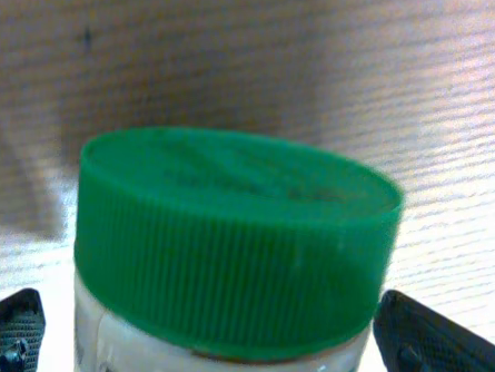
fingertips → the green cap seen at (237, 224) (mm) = 40
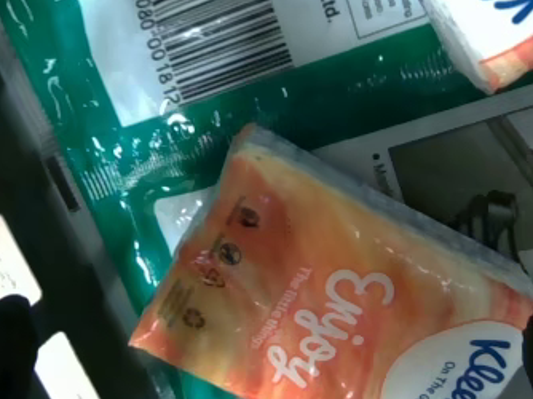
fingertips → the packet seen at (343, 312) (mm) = 17
